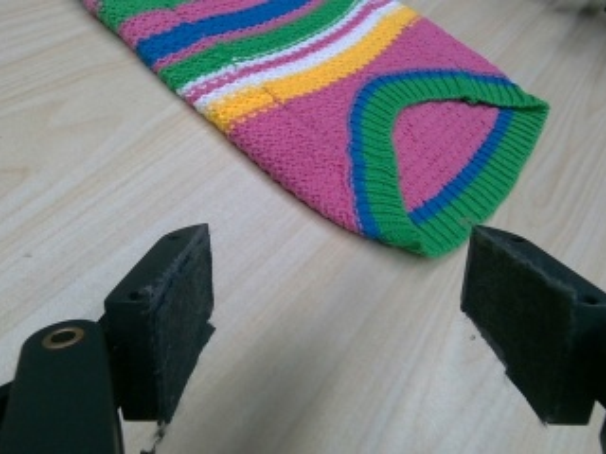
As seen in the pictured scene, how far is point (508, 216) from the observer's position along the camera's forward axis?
193 mm

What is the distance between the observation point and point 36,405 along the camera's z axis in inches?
2.05

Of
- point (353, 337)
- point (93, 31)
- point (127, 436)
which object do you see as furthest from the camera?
point (93, 31)

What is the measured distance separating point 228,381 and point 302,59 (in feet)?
0.524

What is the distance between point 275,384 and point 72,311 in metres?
0.069

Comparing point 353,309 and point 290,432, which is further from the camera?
point 353,309

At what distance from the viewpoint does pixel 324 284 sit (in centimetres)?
15.4

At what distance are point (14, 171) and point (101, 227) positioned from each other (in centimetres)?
4.1

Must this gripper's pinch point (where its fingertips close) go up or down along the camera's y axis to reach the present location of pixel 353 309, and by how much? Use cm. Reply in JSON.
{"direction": "down", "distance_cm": 2.3}

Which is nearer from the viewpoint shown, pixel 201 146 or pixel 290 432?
pixel 290 432

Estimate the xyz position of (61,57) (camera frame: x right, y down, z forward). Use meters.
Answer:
(-0.109, -0.077, 0.184)

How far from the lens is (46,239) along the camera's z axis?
14.0 centimetres

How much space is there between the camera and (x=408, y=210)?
7.03 inches

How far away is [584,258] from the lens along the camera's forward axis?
0.190 metres

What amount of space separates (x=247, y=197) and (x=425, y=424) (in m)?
0.105

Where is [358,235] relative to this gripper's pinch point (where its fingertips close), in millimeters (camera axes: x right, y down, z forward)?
(13, -4, 55)

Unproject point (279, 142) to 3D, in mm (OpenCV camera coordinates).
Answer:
(-10, -36, 175)

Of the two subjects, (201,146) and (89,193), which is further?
(201,146)

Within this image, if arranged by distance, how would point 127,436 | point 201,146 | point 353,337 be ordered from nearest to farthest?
point 127,436
point 353,337
point 201,146

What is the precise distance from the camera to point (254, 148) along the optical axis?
0.566 ft

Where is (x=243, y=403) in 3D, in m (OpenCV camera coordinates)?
(-0.018, 0.055, 0.126)

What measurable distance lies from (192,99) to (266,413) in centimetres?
13.2

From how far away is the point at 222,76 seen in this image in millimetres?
190

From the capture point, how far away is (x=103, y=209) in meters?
0.150

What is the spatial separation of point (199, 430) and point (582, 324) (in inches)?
4.05

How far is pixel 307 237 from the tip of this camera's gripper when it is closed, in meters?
0.051

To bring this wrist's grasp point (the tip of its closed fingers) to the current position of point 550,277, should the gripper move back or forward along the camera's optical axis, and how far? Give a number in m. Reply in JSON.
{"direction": "back", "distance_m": 0.041}
